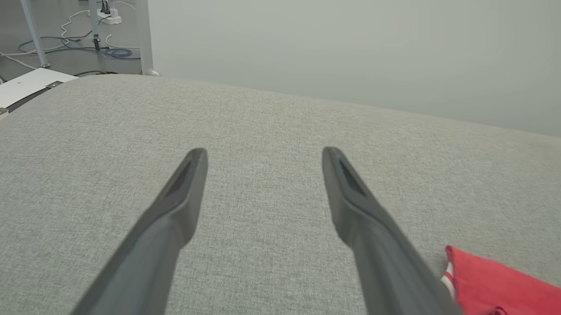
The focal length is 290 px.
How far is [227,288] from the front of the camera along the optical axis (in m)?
0.193

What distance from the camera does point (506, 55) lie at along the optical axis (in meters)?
0.608

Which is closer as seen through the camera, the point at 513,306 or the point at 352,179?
the point at 352,179

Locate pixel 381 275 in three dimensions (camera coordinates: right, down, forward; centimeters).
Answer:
(2.2, 2.6, 6.7)

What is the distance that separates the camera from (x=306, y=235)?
0.233m

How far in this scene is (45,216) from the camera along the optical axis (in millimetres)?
206

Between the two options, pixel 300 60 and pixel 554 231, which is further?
pixel 300 60

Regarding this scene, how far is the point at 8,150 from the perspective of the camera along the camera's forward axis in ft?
0.836

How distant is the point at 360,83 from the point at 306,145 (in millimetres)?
403

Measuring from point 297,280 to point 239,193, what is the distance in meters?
0.085

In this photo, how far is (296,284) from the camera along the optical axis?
20.3 centimetres

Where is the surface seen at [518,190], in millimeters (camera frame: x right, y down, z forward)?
(248, 34, 323)

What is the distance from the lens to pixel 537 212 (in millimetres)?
302

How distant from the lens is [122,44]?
1367 mm

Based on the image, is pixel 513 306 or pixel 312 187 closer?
pixel 513 306

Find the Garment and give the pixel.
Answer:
(529,309)

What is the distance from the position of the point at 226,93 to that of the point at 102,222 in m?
0.249

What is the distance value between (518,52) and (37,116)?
833 millimetres
